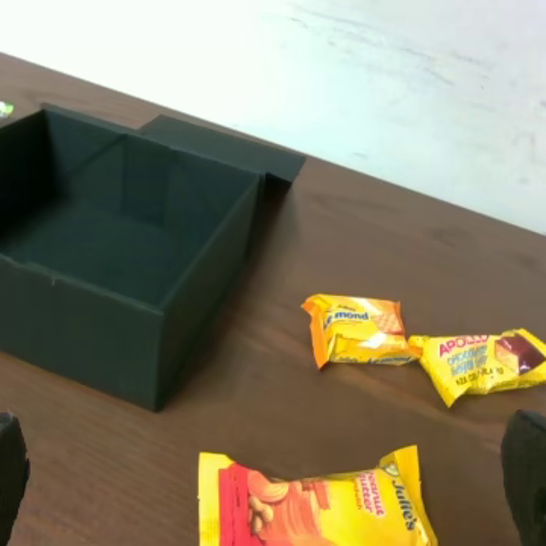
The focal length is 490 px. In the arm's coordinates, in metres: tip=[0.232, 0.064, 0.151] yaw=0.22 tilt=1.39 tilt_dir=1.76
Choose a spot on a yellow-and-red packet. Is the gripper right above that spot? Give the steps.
Yellow-and-red packet: pixel (357, 508)
Where the gripper would land: below the picture
Gap right in the picture ~ 0.068 m
Gap up in the picture ~ 0.066 m
Picture right, in the arm's axes = (cos(yaw), sin(yaw)) = (cos(0.22), sin(0.22)) = (0.976, 0.218)
Picture up, in the arm's axes = (-sin(yaw), cos(yaw)) = (-0.218, 0.976)
Move = gap right * picture right + gap up * picture up = 0.068 * (0.976, 0.218) + 0.066 * (-0.218, 0.976) = (0.052, 0.079) m
New position = tip + move = (0.232, 0.064) + (0.052, 0.079) = (0.284, 0.143) m
Distance to move = sqrt(0.052**2 + 0.079**2) = 0.095 m
Lined up (within 0.02 m)? 0.095 >= 0.02, so no
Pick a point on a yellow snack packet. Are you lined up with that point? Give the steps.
Yellow snack packet: pixel (475, 364)
Where the gripper would land: below the picture
Gap right in the picture ~ 0.172 m
Gap up in the picture ~ 0.180 m
Picture right, in the arm's axes = (cos(yaw), sin(yaw)) = (cos(0.22), sin(0.22)) = (0.976, 0.218)
Picture up, in the arm's axes = (-sin(yaw), cos(yaw)) = (-0.218, 0.976)
Move = gap right * picture right + gap up * picture up = 0.172 * (0.976, 0.218) + 0.180 * (-0.218, 0.976) = (0.129, 0.213) m
New position = tip + move = (0.232, 0.064) + (0.129, 0.213) = (0.361, 0.277) m
Distance to move = sqrt(0.129**2 + 0.213**2) = 0.249 m
Lined up (within 0.02 m)? 0.249 >= 0.02, so no
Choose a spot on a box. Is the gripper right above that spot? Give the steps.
Box: pixel (53, 240)
Where the gripper would land: below the picture
Gap right in the picture ~ -0.143 m
Gap up in the picture ~ 0.279 m
Picture right, in the arm's axes = (cos(yaw), sin(yaw)) = (cos(0.22), sin(0.22)) = (0.976, 0.218)
Picture up, in the arm's axes = (-sin(yaw), cos(yaw)) = (-0.218, 0.976)
Move = gap right * picture right + gap up * picture up = -0.143 * (0.976, 0.218) + 0.279 * (-0.218, 0.976) = (-0.200, 0.241) m
New position = tip + move = (0.232, 0.064) + (-0.200, 0.241) = (0.032, 0.305) m
Distance to move = sqrt((-0.200)**2 + 0.241**2) = 0.313 m
Lined up (within 0.02 m)? 0.313 >= 0.02, so no
